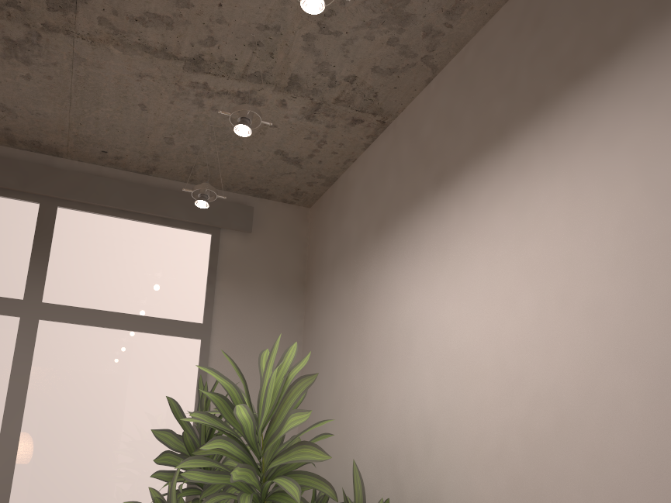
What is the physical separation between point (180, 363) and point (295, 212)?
1.29 metres

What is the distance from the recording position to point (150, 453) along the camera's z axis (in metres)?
3.82

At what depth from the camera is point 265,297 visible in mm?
4389

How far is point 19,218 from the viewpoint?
13.0ft

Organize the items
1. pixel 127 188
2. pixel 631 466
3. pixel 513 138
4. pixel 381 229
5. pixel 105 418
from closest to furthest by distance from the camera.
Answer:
pixel 631 466, pixel 513 138, pixel 381 229, pixel 105 418, pixel 127 188

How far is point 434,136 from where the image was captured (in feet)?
10.3

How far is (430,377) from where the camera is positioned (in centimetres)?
279

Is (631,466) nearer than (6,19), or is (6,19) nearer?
(631,466)

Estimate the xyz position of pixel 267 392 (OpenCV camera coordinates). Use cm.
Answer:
(-25, 51, 242)

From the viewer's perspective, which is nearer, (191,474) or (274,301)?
(191,474)

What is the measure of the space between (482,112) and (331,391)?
177cm

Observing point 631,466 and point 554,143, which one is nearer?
point 631,466

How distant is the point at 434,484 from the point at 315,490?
0.91m

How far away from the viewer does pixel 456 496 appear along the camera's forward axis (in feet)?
8.07

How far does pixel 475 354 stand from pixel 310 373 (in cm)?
181

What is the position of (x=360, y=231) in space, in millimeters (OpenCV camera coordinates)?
(136, -109, 3787)

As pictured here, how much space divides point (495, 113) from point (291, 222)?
216 centimetres

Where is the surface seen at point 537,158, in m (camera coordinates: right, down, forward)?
(0.69, -0.32, 2.39)

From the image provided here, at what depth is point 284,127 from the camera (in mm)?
3727

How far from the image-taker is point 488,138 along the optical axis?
107 inches

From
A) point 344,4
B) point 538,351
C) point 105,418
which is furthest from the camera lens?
point 105,418

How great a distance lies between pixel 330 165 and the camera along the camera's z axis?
13.5 feet

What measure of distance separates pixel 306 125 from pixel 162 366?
163 centimetres
